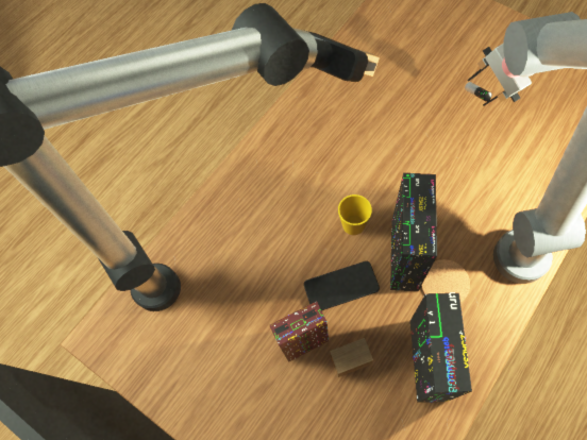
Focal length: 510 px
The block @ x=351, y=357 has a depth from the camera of 94.1 cm.
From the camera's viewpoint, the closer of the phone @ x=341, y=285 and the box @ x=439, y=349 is the box.
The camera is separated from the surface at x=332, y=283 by 105.0 cm.
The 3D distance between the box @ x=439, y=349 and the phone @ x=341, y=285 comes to 29.4 cm.
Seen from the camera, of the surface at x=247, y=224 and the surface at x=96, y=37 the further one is the surface at x=96, y=37.
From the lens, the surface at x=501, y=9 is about 131.9 cm away.
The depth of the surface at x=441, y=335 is 80.1 cm.
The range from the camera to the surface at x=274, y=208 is 113.8 cm.
